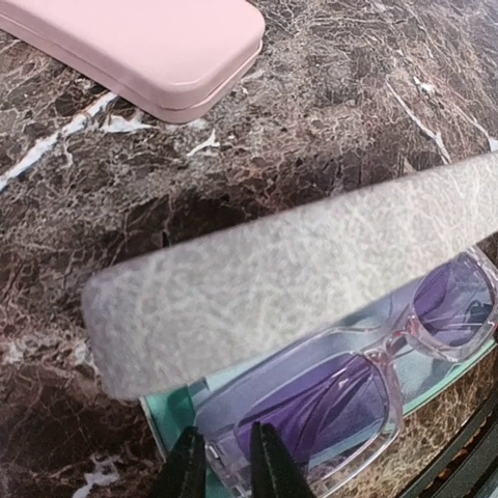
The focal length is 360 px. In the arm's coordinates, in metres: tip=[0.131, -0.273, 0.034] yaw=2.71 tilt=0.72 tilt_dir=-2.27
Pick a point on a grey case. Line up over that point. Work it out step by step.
Grey case: at (189, 310)
Spot straight below the gripper: (211, 421)
Error right in the image ≈ -0.018 m
Error up in the image ≈ 0.031 m
Image right, in the arm's axes = (cos(yaw), sin(yaw)) = (cos(2.71), sin(2.71)) = (-0.908, 0.418)
Image up, in the arm's axes = (-sin(yaw), cos(yaw)) = (-0.418, -0.908)
Move = error right · image right + error up · image up = -0.018 · (-0.908, 0.418) + 0.031 · (-0.418, -0.908) = (0.003, -0.036) m
Goal = tip + move = (0.131, -0.273) + (0.003, -0.036) = (0.134, -0.309) m
Length of the move = √(0.003² + (-0.036)²) = 0.036 m
Lined up before moving (within 0.02 m)? 0.036 ≥ 0.02, so no
